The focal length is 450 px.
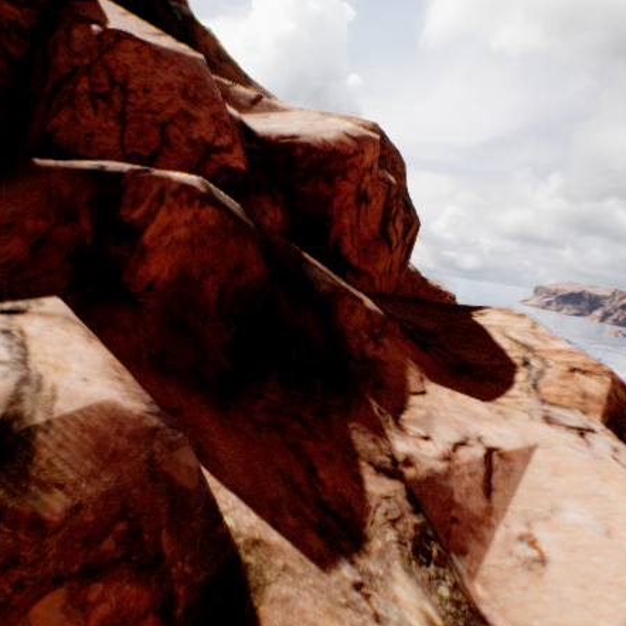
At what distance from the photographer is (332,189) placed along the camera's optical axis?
15.3 meters

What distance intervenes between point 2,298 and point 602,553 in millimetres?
10464

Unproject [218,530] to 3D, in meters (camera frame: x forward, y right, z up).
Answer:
(4.68, -1.03, -2.37)

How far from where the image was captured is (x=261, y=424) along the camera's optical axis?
7595mm

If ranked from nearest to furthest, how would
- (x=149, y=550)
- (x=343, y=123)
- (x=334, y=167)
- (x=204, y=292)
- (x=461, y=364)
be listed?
(x=149, y=550) < (x=204, y=292) < (x=461, y=364) < (x=334, y=167) < (x=343, y=123)

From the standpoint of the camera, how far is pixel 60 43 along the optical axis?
38.6ft

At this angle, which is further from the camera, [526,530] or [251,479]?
[526,530]

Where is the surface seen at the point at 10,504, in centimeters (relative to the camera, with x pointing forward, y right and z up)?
(338, -239, -152)

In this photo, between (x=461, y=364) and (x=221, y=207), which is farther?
(x=461, y=364)

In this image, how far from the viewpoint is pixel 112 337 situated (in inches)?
283

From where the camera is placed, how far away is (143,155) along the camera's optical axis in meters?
11.3

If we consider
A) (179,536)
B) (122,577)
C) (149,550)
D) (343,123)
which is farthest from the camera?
(343,123)

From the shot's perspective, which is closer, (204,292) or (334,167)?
(204,292)

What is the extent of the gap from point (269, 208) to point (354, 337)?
4.95 meters

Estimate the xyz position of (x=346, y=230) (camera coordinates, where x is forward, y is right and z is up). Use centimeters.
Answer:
(1661, 116, 288)

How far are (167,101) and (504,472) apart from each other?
11.8 meters

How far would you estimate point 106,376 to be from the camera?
195 inches

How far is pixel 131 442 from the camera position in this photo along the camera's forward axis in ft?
14.2

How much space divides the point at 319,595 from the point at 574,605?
5.04 metres

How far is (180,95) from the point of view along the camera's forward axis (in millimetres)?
12053

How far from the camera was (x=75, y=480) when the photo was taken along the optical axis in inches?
149

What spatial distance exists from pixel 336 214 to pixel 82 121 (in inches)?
315

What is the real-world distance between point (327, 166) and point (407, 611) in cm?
1256
